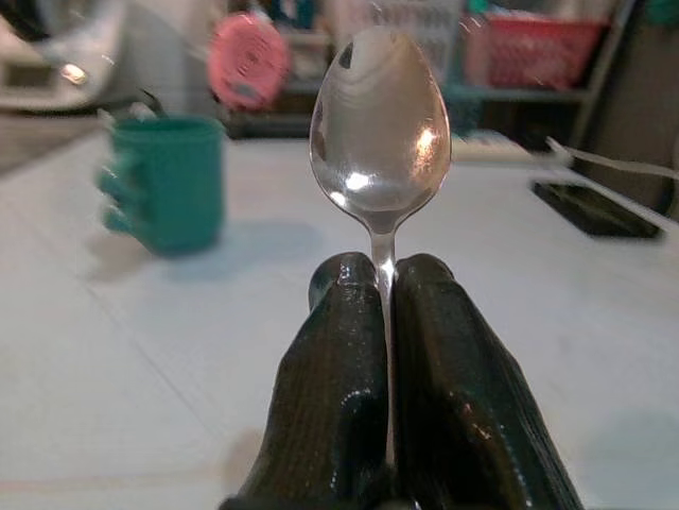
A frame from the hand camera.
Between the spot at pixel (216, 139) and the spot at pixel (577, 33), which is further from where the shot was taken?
spot at pixel (577, 33)
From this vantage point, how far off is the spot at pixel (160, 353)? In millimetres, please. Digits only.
239
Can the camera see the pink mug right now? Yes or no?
No
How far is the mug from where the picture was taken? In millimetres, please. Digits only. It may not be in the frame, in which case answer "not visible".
295
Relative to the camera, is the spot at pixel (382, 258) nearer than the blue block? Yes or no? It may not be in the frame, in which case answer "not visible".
not visible
